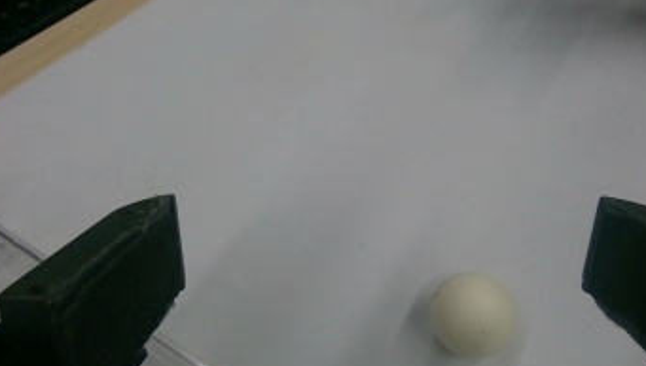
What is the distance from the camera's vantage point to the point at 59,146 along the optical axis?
0.322m

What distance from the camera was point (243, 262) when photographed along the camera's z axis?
0.822 ft

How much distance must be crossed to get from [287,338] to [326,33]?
27.6 centimetres

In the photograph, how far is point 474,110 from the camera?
0.309 m

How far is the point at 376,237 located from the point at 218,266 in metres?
0.096

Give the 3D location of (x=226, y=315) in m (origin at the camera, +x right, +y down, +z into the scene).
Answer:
(-0.053, 0.074, 0.232)

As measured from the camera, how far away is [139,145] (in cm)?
31.6

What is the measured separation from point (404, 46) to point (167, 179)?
0.227 meters

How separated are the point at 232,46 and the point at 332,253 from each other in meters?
0.231

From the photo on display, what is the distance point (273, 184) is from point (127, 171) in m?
0.108

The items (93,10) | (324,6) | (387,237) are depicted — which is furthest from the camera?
(93,10)

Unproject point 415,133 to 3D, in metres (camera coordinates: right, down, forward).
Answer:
(0.069, -0.036, 0.300)

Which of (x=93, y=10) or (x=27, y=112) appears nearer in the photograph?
(x=27, y=112)

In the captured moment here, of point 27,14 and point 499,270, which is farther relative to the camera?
point 27,14

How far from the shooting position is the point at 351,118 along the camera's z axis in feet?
1.033

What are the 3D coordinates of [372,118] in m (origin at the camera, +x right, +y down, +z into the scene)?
(0.038, -0.049, 0.313)

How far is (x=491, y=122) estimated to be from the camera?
300 millimetres

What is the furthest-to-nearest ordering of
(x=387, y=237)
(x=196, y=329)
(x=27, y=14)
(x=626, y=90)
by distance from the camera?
(x=27, y=14) → (x=626, y=90) → (x=387, y=237) → (x=196, y=329)

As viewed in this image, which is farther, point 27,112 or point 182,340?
point 27,112

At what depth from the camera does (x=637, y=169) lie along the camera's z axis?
26.3 centimetres

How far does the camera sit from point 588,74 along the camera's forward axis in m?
0.322

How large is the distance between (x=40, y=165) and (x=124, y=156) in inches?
2.39

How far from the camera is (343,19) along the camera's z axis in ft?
1.289
